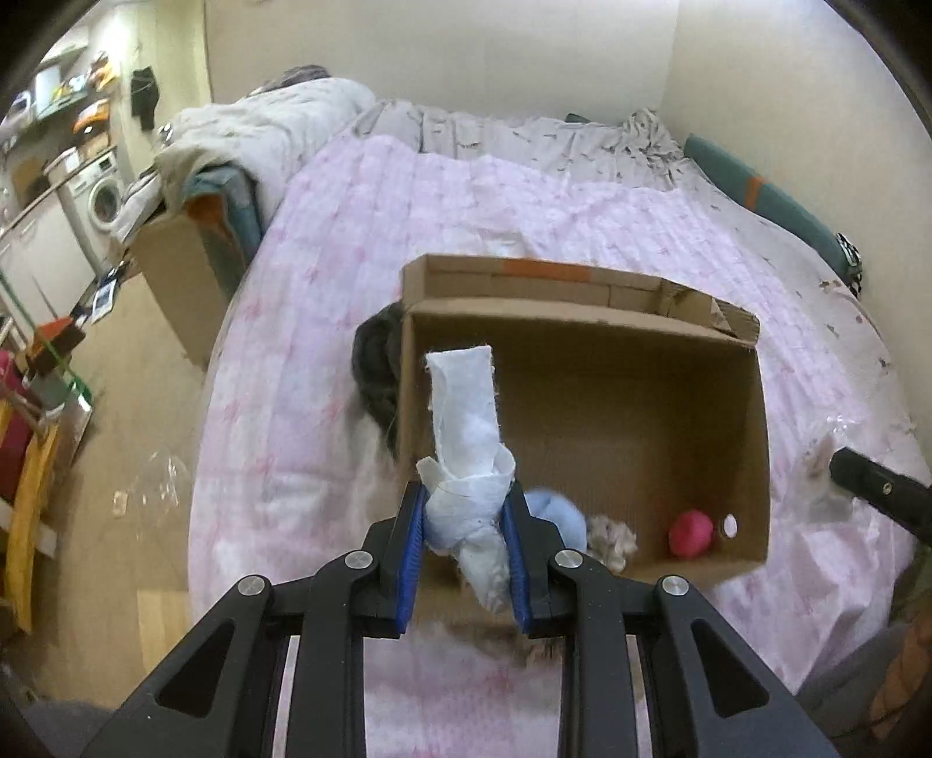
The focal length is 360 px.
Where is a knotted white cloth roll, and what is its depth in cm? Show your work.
Position in the image: (466, 443)
Edges: (426, 487), (513, 475)
Size in pixels = sqrt((513 - 426)**2 + (487 - 475)**2) = 88 px
True size ~ 2.7 cm
Distance from the camera = focal length * true size / size in pixels = 360 * 2.7 / 88 = 11.0 cm
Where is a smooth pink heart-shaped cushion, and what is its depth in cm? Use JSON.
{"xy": [690, 533], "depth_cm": 24.8}
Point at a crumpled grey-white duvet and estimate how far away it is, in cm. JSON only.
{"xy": [303, 111], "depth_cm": 54.2}
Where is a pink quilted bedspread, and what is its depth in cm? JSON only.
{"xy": [326, 326], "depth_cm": 39.6}
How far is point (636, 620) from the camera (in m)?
0.060
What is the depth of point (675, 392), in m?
0.315
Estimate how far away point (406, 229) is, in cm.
55.2
